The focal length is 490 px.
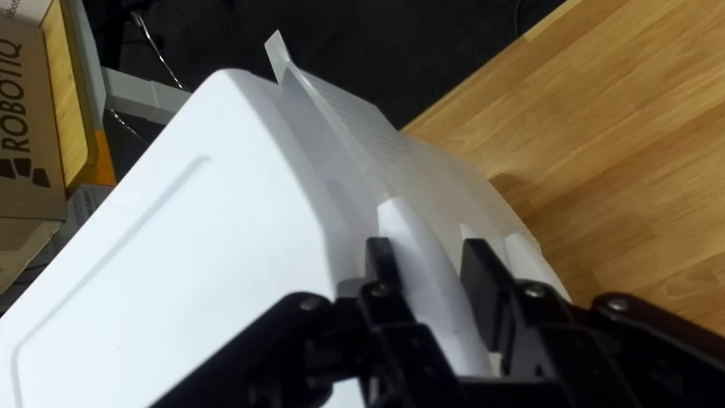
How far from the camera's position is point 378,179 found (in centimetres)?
18.4

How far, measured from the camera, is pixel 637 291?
15.12 inches

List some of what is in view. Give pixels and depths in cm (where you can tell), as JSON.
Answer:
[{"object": "cabinet", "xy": [184, 257], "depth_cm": 23.3}, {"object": "top drawer", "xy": [423, 176]}, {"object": "white handle", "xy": [437, 289], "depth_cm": 16.0}]

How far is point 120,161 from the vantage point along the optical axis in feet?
7.568

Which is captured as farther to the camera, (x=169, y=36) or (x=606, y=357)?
(x=169, y=36)

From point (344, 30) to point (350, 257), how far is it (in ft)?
4.984

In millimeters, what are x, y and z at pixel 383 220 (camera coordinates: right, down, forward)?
(8, 6, 175)

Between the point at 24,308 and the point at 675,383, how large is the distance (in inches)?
14.94

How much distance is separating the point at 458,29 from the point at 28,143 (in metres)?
1.053

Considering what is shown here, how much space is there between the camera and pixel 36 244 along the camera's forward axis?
0.866 meters

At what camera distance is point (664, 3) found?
390 mm

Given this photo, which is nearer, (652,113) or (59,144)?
(652,113)

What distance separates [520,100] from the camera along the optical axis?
0.449 metres

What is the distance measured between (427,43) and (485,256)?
4.379ft

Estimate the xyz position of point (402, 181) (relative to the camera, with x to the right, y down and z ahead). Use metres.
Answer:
(0.016, -0.009, 0.199)

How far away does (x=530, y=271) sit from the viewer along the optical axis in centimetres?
27.1

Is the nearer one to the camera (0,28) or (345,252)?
(345,252)

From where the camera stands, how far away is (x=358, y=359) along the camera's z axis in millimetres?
121
